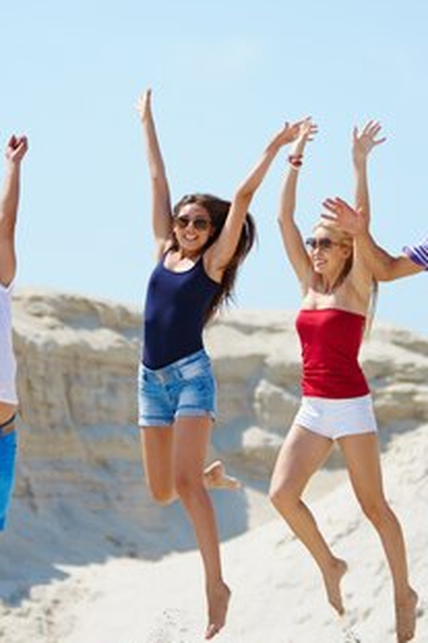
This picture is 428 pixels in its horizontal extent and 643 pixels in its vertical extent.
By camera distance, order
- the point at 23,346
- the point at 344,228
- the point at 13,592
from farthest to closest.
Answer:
the point at 23,346 > the point at 13,592 > the point at 344,228

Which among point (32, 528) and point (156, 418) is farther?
point (32, 528)

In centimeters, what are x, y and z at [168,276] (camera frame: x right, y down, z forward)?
(-23, -23, 782)

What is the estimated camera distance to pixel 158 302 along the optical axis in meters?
7.77

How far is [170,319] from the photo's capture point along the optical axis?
7699 millimetres

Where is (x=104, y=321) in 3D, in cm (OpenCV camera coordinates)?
(-123, 0, 1770)

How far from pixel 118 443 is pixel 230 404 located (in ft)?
7.06

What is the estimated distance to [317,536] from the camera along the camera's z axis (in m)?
7.64

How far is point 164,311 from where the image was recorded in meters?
7.73

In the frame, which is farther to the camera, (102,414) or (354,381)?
(102,414)

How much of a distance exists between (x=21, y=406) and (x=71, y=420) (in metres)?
0.70

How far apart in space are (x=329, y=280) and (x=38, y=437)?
8878mm

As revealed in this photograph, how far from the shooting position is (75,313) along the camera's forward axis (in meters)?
17.6

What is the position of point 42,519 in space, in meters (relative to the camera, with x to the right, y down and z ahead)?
(-1.67, 1.93, 15.41)

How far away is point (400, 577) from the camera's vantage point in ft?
24.7

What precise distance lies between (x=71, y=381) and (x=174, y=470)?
30.3 feet

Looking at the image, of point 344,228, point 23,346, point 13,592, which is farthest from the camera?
point 23,346

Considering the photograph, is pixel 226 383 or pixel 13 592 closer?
pixel 13 592

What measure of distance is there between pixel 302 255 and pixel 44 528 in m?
8.07

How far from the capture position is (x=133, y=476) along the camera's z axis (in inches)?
651

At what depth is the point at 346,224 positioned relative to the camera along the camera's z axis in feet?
24.2

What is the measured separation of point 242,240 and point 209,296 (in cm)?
33

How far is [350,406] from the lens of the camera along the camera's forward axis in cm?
754
